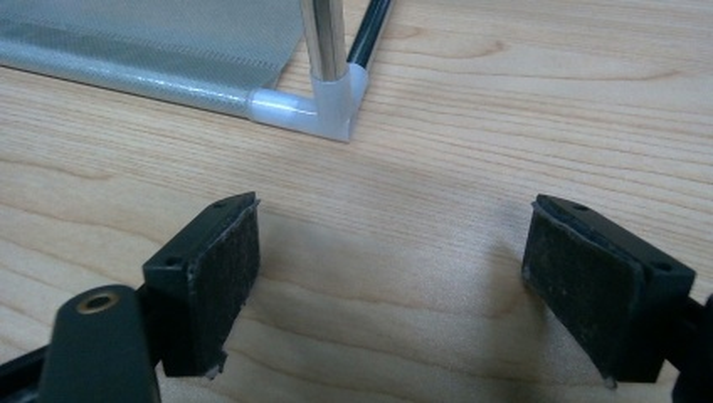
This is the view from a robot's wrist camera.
[request] What's the z-distance of pixel (498, 140) from the camera?
A: 4.8 in
B: 10.3 in
C: 1.0 in
D: 2.2 in
[reply] A: 4.8 in
[request] camera to pixel (46, 167) distance pls
A: 2.3 in
B: 4.7 in
[reply] B: 4.7 in
[request] What's the as-the-crow-flies distance from pixel (377, 306) to pixel (19, 155)?
A: 3.4 in
B: 7.6 in
C: 5.0 in
D: 2.2 in
[reply] C: 5.0 in
[request] Looking at this photo, is pixel (654, 91) farther from the camera than pixel (291, 286)?
A: Yes
B: No
[reply] A: Yes
[request] Distance of pixel (377, 306) from the lens?
A: 3.8 in
B: 2.7 in
C: 1.3 in
D: 1.9 in
[reply] A: 3.8 in
[request] How far off is pixel (19, 155) from whoever took this picture?
A: 8.4 in
B: 4.8 in
[reply] B: 4.8 in
[request] Determine whether pixel (549, 109) is positioned at a distance of less than 3.2 in from the camera.
A: No
B: Yes
[reply] A: No
